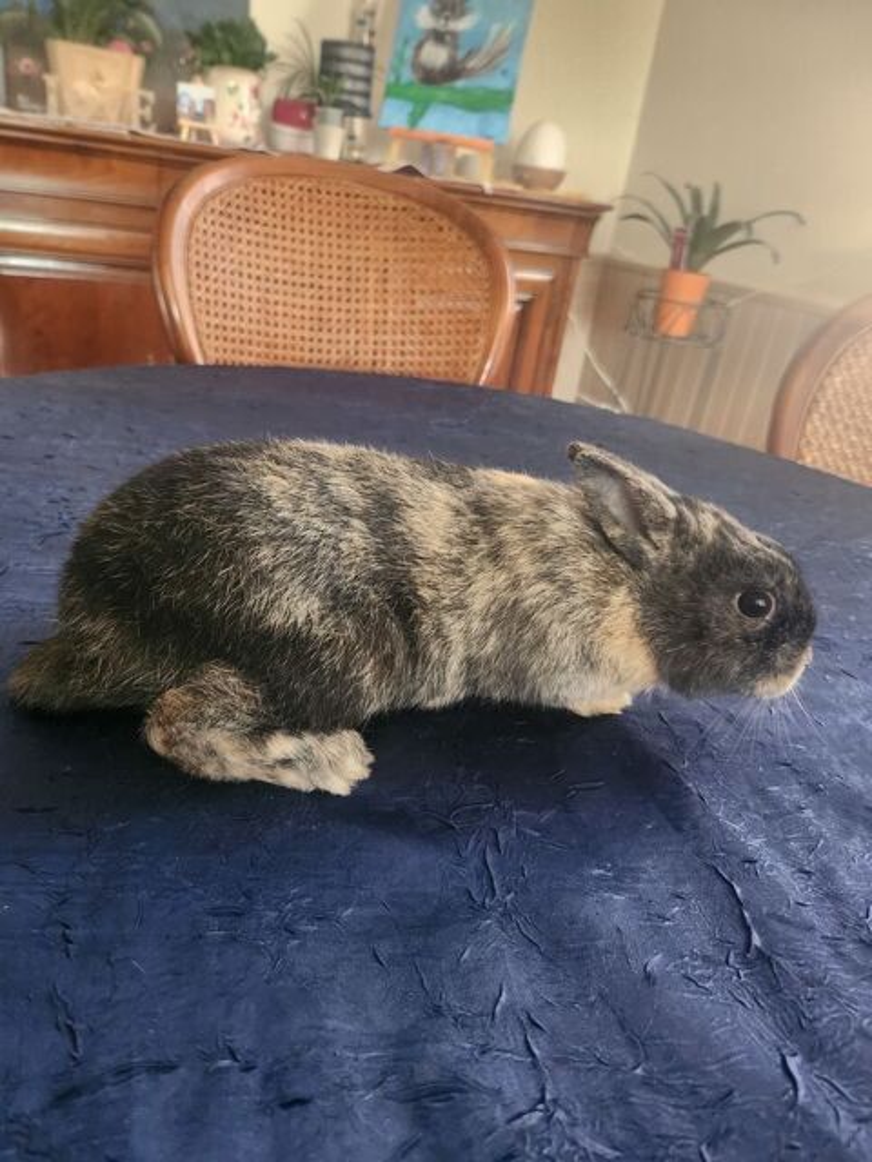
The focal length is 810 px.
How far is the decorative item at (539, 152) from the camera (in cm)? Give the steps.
Opposite edges: (541, 121), (541, 191)
True size ≈ 16.5 cm
Size in the image = 191 - 121 = 70 px
Distance from the camera = focal length * true size / size in the image = 810 * 16.5 / 70 = 190.9 cm
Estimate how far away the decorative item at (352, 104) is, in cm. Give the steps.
Opposite edges: (351, 40), (342, 154)
True size ≈ 24.4 cm
Size in the image = sqrt((351 - 342)^2 + (154 - 40)^2) = 114 px
Distance from the camera = focal length * true size / size in the image = 810 * 24.4 / 114 = 173.4 cm
